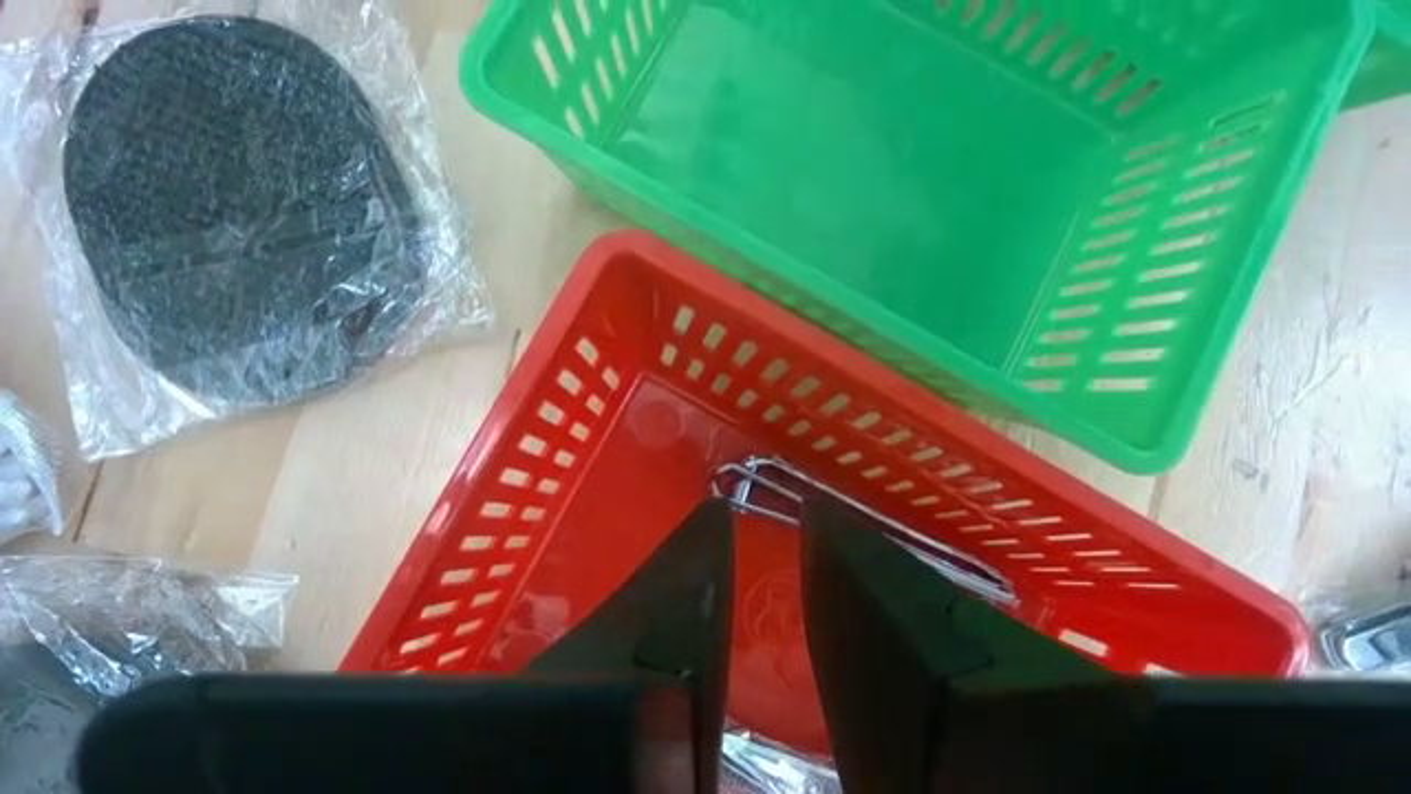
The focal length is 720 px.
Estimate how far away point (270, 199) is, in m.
0.167
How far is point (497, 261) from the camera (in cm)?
18.1
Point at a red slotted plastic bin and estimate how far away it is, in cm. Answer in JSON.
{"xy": [677, 378], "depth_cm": 17.7}
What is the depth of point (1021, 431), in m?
0.191
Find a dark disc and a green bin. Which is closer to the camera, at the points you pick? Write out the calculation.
Dark disc: at (248, 221), depth ≈ 16.6 cm
Green bin: at (986, 175), depth ≈ 19.6 cm
Compare the depths: 16.6 < 19.6
Closer: dark disc
